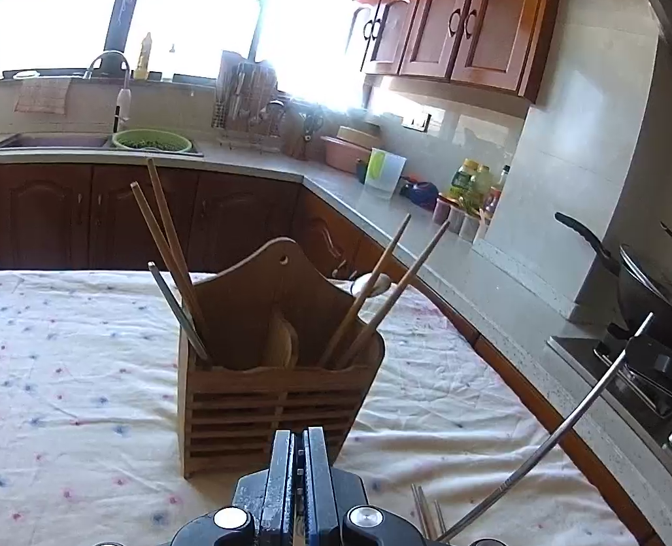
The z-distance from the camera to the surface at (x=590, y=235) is 74 cm.
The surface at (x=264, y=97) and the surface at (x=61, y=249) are 99 cm apart.
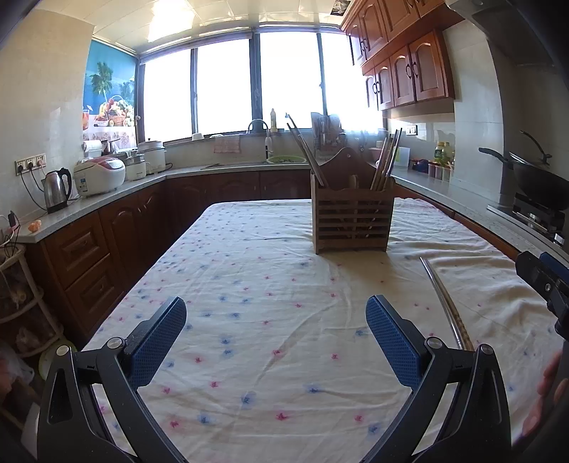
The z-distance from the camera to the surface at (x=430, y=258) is 34 cm.
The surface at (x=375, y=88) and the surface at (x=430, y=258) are 177 cm apart.
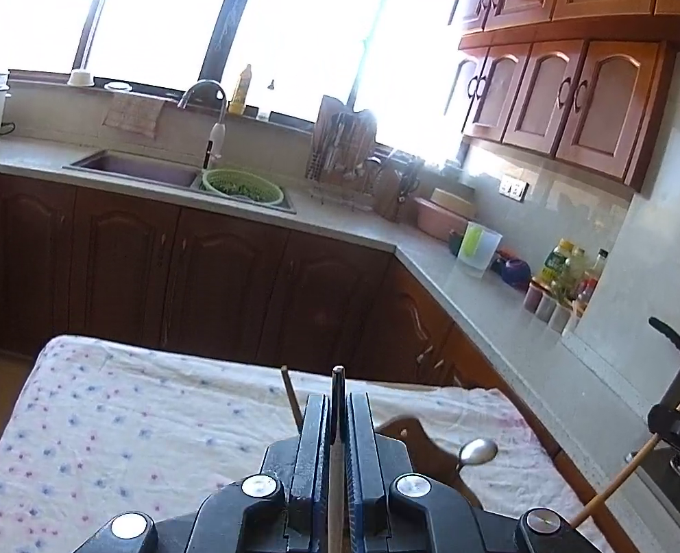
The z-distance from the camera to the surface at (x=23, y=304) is 120 cm.
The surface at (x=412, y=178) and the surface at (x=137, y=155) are 116 cm apart.
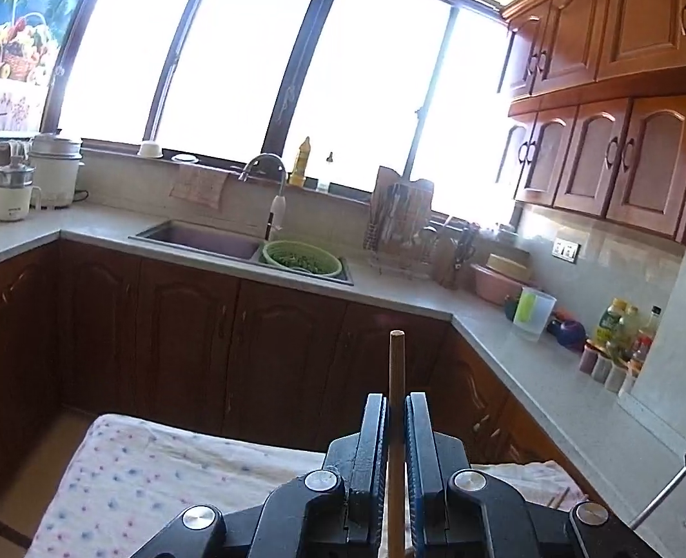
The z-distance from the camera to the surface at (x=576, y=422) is 70 cm.
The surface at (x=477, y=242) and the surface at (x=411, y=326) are 72 cm apart.
